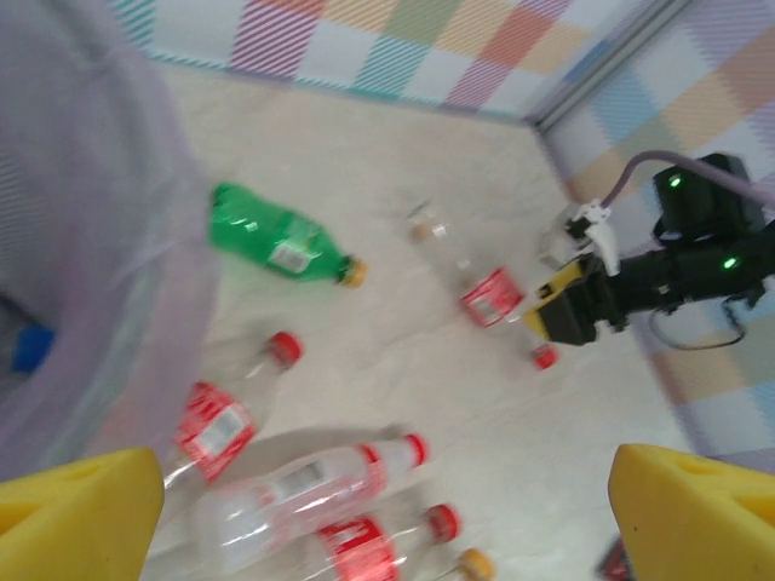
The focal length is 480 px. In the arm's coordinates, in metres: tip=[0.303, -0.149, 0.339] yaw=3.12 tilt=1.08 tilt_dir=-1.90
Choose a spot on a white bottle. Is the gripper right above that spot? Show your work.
White bottle: at (246, 519)
Where the gripper would land: (157, 549)
Gap right in the picture ~ 0.043 m
Gap up in the picture ~ 0.016 m
Picture right, in the arm's axes = (cos(yaw), sin(yaw)) = (cos(3.12), sin(3.12)) = (-1.000, 0.022)
Picture up, in the arm's axes = (-sin(yaw), cos(yaw)) = (-0.022, -1.000)
Move = gap right * picture right + gap up * picture up = 0.043 * (-1.000, 0.022) + 0.016 * (-0.022, -1.000) = (-0.043, -0.015) m
Goal = tip + move = (0.303, -0.149) + (-0.043, -0.015) = (0.260, -0.164) m
Length of the move = sqrt((-0.043)**2 + (-0.015)**2) = 0.046 m
Lined up (within 0.02 m)? 0.046 >= 0.02, so no
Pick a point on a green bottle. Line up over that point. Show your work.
Green bottle: at (251, 226)
Where the gripper would land: (157, 549)
Gap right in the picture ~ 0.014 m
Gap up in the picture ~ 0.246 m
Picture right, in the arm's axes = (cos(yaw), sin(yaw)) = (cos(3.12), sin(3.12)) = (-1.000, 0.022)
Picture up, in the arm's axes = (-sin(yaw), cos(yaw)) = (-0.022, -1.000)
Move = gap right * picture right + gap up * picture up = 0.014 * (-1.000, 0.022) + 0.246 * (-0.022, -1.000) = (-0.019, -0.246) m
Goal = tip + move = (0.303, -0.149) + (-0.019, -0.246) = (0.284, -0.395) m
Length of the move = sqrt((-0.019)**2 + (-0.246)**2) = 0.247 m
Lined up to begin with (within 0.02 m)? 0.247 >= 0.02, so no
